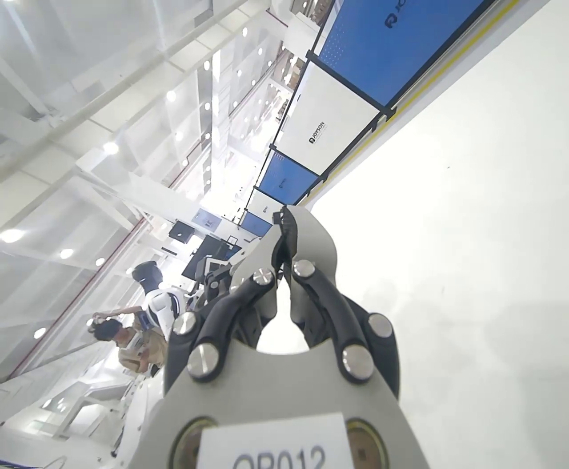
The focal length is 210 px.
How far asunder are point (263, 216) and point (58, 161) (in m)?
3.581

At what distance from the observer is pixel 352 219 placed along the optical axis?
467 millimetres

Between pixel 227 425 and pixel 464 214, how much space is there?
28.6cm

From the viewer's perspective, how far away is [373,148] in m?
2.212

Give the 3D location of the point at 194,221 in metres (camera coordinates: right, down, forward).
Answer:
(-2.070, -0.073, 4.393)

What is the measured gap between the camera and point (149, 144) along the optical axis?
461.2 centimetres

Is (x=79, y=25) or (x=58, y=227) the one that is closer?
(x=79, y=25)

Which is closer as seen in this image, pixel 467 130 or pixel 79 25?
pixel 467 130

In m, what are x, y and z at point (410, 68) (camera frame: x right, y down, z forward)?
(1.110, -1.421, 1.825)

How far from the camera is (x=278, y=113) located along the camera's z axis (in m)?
6.186

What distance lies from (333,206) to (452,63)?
1.861 metres

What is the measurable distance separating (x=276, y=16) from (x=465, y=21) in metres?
6.085

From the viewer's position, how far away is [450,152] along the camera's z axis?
0.956 feet

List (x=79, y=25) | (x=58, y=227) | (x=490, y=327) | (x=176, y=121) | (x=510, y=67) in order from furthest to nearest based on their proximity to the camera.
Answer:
(x=176, y=121) > (x=58, y=227) > (x=79, y=25) > (x=510, y=67) > (x=490, y=327)

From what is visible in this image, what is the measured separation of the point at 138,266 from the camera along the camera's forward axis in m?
1.520

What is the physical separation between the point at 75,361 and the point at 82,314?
0.970 m

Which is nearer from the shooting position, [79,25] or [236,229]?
[79,25]

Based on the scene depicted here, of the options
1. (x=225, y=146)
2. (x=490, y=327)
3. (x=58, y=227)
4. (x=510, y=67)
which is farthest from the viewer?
(x=225, y=146)

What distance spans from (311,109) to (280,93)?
464.9cm

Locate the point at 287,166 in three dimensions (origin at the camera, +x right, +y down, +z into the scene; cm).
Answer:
(-1.0, -95.4, 332.7)

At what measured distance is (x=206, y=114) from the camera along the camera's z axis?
572.8cm

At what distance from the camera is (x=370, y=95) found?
6.992ft

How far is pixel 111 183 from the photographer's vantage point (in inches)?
149.20
